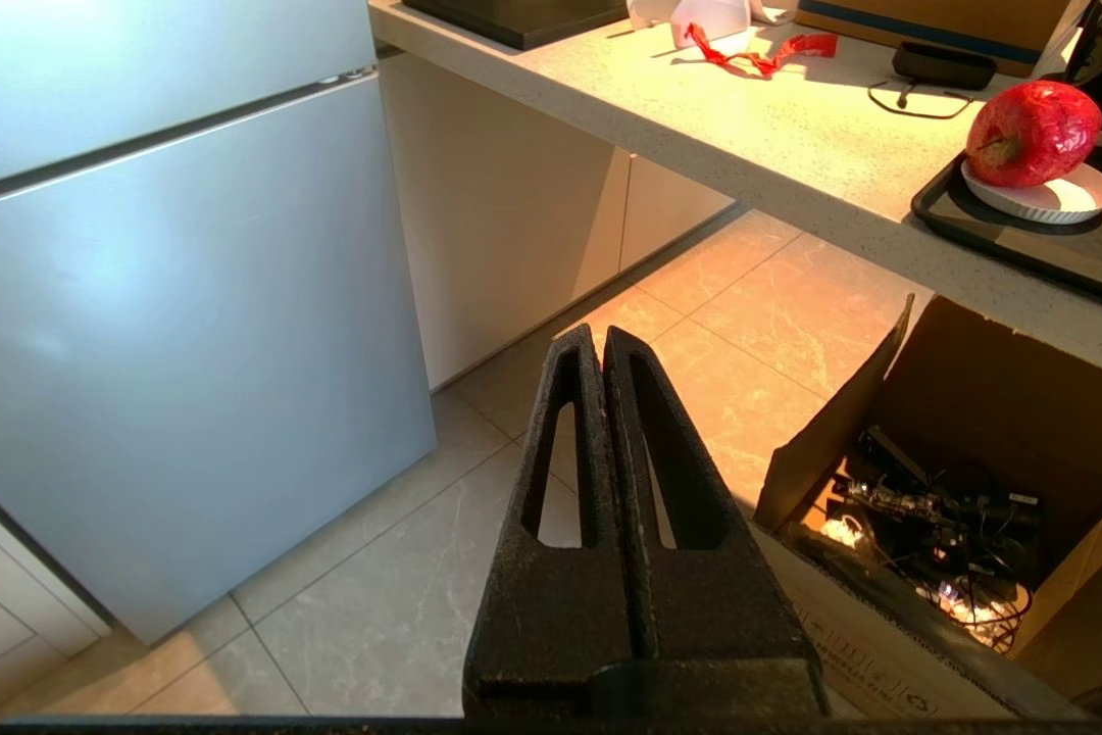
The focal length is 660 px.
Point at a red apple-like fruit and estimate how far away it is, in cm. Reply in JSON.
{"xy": [1034, 134], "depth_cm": 46.3}
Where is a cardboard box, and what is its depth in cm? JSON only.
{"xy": [984, 399], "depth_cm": 104.1}
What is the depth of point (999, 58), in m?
0.661
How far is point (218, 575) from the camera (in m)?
1.065
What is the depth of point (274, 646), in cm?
106.0
